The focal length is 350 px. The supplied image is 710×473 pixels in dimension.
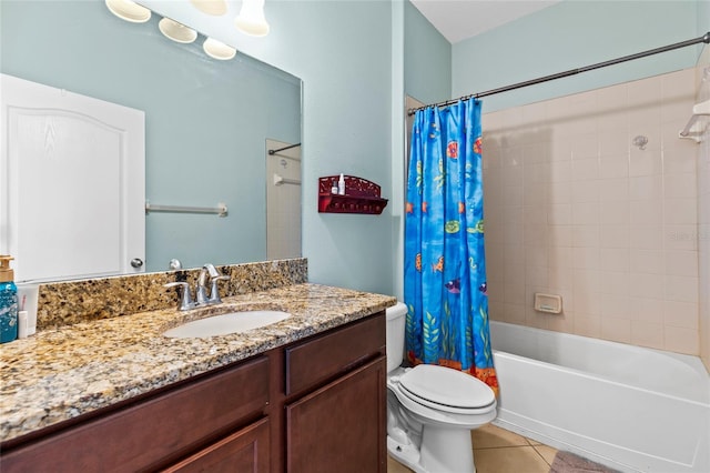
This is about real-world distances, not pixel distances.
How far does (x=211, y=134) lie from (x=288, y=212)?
463 millimetres

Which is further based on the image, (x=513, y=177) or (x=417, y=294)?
(x=513, y=177)

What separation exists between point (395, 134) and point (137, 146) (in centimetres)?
153

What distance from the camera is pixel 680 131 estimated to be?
6.51 feet

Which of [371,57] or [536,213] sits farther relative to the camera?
[536,213]

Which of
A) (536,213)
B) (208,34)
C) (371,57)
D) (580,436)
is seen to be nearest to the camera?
(208,34)

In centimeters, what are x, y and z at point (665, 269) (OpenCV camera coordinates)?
(183, 19, 204)

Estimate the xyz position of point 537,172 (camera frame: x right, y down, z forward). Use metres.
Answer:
(1.31, -0.46, 2.49)

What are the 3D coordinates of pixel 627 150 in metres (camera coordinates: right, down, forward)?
(1.70, -0.54, 2.16)

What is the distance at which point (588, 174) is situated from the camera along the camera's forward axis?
2.29 metres

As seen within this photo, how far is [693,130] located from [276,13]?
2243 millimetres

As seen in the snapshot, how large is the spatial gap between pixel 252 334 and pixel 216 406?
174mm

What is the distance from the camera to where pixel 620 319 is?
2.19 m

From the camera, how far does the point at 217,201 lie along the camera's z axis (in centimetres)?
134

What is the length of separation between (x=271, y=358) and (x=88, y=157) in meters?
0.79

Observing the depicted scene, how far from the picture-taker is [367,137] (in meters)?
2.06

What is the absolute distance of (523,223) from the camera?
8.38ft

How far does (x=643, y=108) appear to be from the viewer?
2102 millimetres

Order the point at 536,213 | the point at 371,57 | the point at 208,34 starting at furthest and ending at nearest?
the point at 536,213, the point at 371,57, the point at 208,34

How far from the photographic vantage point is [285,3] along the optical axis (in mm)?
1584

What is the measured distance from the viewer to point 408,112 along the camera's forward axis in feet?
7.38

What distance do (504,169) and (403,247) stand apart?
1.08m

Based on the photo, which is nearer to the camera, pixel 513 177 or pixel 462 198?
pixel 462 198
